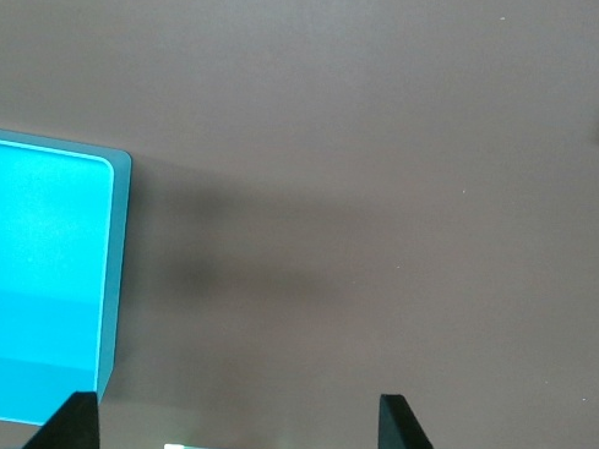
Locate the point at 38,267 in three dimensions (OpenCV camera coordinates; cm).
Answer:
(-32.0, 5.3, 56.2)

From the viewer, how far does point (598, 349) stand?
65.8 centimetres

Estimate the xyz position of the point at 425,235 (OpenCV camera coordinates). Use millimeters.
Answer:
(154, 14, 593)

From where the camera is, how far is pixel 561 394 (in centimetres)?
67.5

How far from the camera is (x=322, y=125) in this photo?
0.55 meters

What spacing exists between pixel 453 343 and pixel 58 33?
1.993 feet

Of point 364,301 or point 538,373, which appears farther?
point 538,373

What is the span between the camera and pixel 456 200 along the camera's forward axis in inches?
22.97

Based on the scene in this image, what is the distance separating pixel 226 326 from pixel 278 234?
0.14 meters

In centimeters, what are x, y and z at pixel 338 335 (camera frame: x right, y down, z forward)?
(5.0, 14.5, 62.4)

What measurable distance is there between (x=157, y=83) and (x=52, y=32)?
12.3 cm

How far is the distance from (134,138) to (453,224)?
394 millimetres

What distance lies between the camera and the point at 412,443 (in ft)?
0.40

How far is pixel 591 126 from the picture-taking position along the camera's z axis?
1.872ft

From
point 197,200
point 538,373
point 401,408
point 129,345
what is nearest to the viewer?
point 401,408

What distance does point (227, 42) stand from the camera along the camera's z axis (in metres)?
0.51

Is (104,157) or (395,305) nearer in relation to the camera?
(104,157)

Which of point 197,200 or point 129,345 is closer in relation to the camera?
point 197,200

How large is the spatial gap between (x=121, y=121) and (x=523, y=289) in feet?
1.76

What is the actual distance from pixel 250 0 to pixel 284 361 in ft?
1.45

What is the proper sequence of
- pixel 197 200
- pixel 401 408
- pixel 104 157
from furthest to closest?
pixel 197 200
pixel 104 157
pixel 401 408

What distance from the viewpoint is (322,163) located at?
558mm

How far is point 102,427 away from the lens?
0.64m
